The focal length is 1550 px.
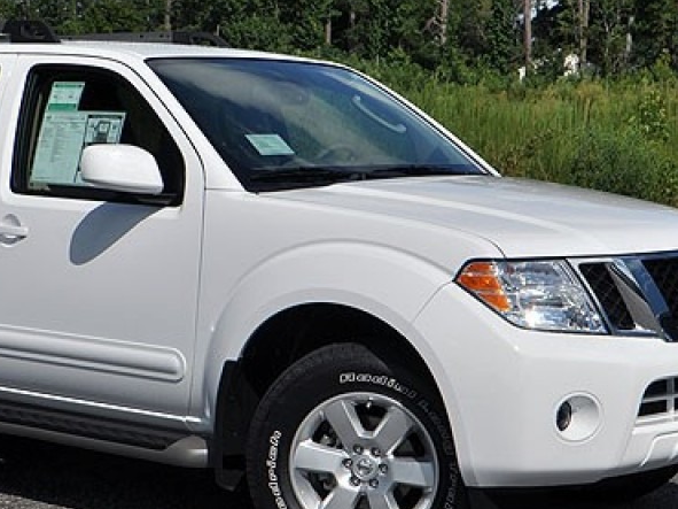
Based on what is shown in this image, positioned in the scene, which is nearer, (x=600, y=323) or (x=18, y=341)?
(x=600, y=323)

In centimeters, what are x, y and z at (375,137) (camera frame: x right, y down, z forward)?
(15, -49, 657)

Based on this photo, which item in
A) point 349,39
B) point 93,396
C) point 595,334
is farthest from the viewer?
point 349,39

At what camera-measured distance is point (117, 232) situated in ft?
19.5

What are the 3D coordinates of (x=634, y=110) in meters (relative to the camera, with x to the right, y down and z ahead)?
(3.19, -1.55, 17.05)

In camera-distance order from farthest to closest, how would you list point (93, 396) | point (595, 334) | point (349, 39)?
point (349, 39) > point (93, 396) > point (595, 334)

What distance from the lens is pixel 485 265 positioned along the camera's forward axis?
510cm

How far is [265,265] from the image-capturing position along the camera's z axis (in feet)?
18.2

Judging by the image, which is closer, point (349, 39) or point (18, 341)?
point (18, 341)

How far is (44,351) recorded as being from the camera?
20.2 feet

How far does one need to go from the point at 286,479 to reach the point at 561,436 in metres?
1.01

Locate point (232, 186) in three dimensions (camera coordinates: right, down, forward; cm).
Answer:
(-39, -25, 573)

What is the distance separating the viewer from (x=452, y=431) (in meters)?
5.13

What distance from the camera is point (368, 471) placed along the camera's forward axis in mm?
5336

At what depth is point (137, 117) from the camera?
614 cm

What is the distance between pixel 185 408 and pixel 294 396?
592 millimetres

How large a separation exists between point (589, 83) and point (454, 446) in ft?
67.4

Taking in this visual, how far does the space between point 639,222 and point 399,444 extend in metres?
1.15

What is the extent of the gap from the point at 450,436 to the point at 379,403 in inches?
11.0

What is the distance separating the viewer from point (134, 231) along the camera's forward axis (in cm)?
590

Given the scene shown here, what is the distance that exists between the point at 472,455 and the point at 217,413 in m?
1.05

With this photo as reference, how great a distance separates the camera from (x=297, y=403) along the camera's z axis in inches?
213

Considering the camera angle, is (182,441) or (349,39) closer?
(182,441)
